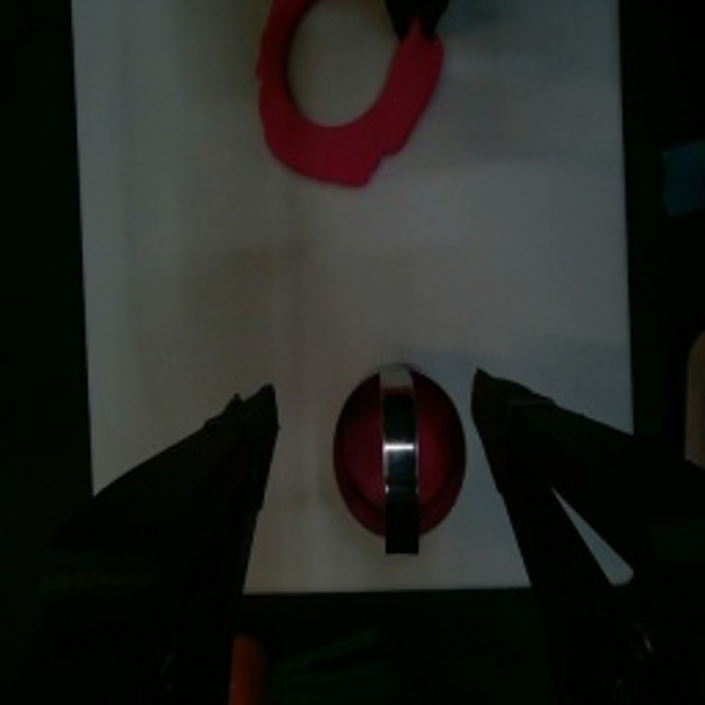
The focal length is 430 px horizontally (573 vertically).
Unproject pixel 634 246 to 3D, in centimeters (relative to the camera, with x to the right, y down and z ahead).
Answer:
(12.4, -3.5, 18.6)

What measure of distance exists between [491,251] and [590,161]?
5.2 centimetres

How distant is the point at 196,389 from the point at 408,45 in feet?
0.49

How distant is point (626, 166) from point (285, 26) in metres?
0.16

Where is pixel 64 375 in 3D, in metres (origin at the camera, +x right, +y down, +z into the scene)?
(-0.138, 0.008, 0.206)

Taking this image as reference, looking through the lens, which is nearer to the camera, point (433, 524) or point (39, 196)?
point (433, 524)

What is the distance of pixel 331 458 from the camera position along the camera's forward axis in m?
0.20

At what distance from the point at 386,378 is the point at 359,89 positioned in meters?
0.10

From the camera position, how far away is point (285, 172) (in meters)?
0.20

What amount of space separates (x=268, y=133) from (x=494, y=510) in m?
0.16

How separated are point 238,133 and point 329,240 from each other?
2.22 inches

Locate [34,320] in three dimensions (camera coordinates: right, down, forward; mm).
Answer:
(-153, -12, 207)

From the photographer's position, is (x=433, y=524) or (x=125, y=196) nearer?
(x=433, y=524)

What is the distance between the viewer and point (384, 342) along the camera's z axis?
0.639ft

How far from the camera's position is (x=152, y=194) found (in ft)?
0.66

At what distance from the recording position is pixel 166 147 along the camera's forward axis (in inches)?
7.88

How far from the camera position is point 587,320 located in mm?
188

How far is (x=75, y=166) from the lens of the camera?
204 millimetres

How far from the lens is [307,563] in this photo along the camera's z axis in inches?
7.84

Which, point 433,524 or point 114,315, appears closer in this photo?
point 433,524

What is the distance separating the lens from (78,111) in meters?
0.20
